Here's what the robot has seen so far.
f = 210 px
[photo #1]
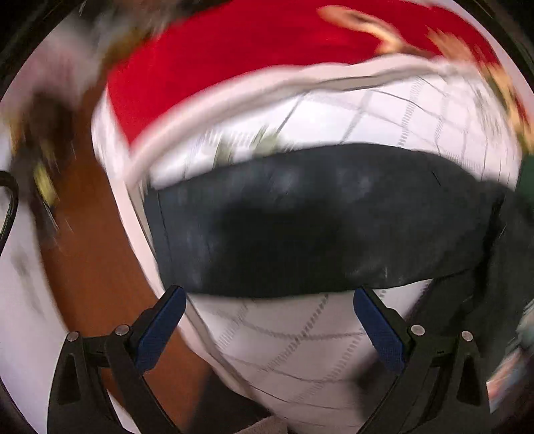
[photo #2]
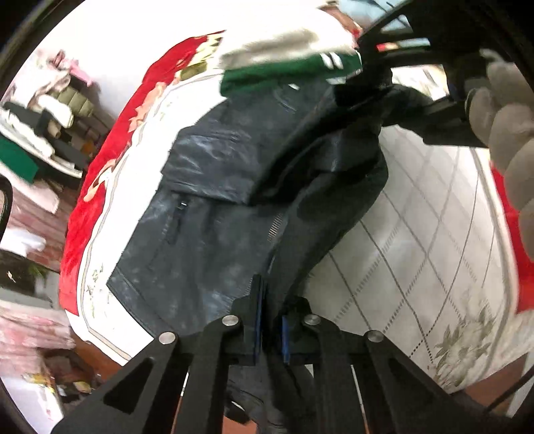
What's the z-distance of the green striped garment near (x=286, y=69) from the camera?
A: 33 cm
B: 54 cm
A

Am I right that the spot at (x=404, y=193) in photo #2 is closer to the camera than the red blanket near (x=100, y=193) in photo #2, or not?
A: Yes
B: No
A

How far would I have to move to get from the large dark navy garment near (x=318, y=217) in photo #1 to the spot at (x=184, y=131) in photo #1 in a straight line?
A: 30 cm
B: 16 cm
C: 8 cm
B

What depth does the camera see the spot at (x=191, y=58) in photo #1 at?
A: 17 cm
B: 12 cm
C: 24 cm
A

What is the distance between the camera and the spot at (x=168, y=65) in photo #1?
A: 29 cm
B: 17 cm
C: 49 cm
B

